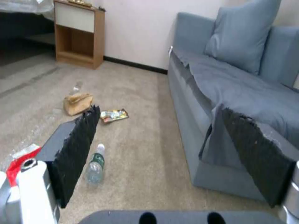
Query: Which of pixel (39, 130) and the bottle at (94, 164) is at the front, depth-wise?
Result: The bottle at (94, 164).
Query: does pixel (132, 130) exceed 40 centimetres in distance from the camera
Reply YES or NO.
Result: YES.
